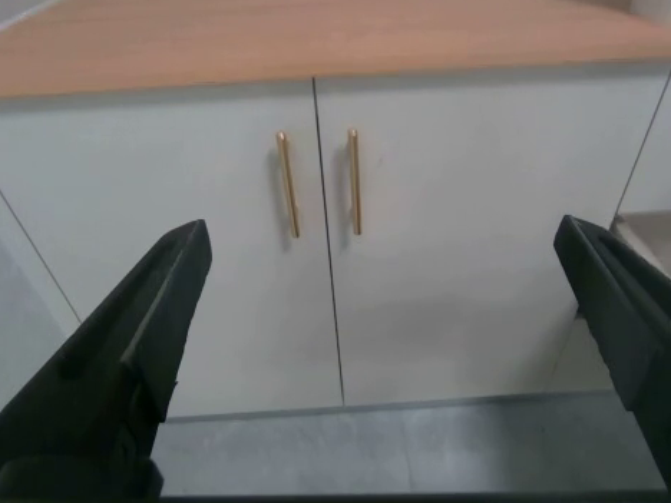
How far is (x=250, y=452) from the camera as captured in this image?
100.6cm

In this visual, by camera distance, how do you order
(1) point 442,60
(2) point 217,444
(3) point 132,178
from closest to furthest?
1. (1) point 442,60
2. (3) point 132,178
3. (2) point 217,444

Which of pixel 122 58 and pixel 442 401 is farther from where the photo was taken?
pixel 442 401

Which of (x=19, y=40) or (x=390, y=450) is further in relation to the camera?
(x=390, y=450)

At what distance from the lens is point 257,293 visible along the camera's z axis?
716 millimetres

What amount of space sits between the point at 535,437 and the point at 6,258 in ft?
3.323

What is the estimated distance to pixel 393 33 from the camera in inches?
21.71

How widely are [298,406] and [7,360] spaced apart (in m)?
0.504

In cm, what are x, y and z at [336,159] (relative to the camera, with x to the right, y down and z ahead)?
(0.0, -11.1, 56.4)

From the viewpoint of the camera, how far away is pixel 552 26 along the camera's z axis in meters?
0.559

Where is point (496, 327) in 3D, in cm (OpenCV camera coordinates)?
(27.6, 13.1, 78.8)

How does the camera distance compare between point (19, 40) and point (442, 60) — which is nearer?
point (442, 60)

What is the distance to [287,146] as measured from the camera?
0.524 m

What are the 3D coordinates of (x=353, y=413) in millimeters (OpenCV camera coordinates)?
(40, 371, 1059)

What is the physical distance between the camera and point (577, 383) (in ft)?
3.005

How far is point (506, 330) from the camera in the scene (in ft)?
2.608

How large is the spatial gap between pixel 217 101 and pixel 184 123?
0.162ft

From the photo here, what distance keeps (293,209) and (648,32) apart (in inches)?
18.09

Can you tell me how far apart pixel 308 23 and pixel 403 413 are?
0.819 meters

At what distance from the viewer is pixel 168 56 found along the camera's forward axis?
1.708ft

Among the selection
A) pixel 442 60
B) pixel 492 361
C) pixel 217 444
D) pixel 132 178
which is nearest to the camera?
pixel 442 60

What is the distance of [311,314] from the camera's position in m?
0.754

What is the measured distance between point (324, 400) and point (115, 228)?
1.716 ft
